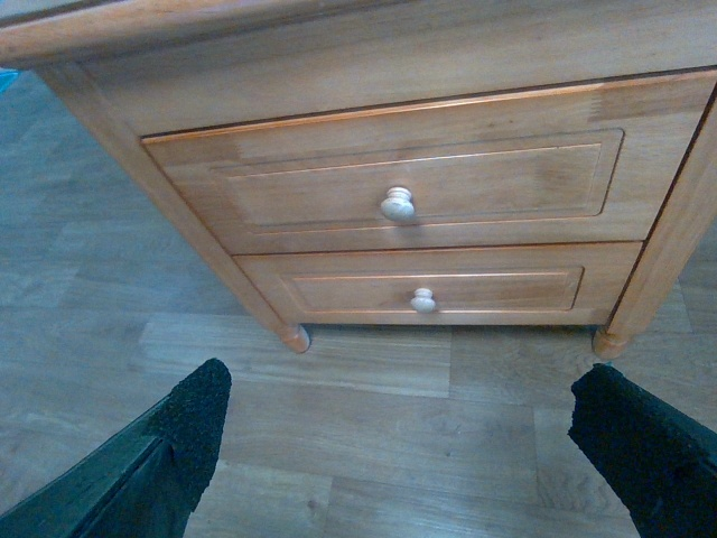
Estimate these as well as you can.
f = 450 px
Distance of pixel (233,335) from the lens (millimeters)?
Somewhere near 726 mm.
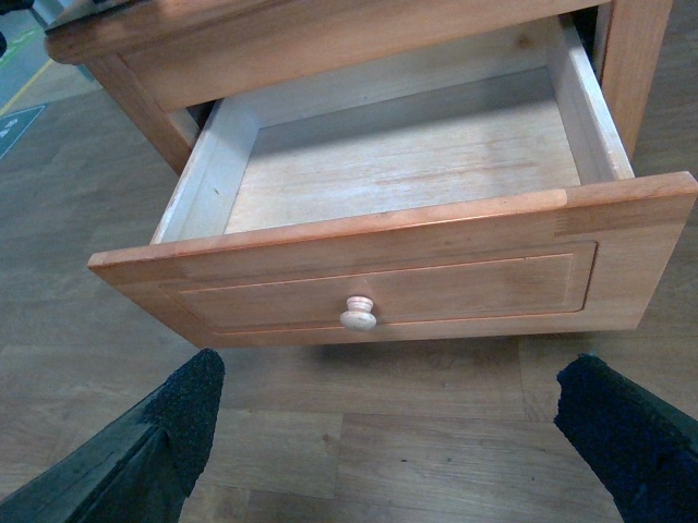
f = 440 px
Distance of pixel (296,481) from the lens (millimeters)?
Somewhere near 588 mm.
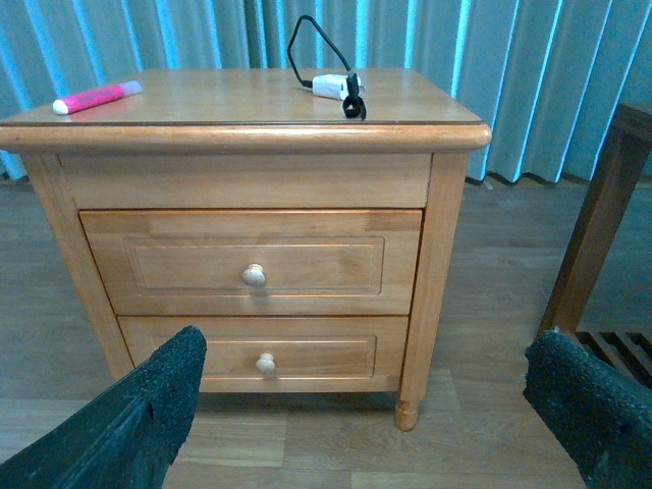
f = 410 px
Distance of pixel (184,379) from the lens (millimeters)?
Somewhere near 88 mm.
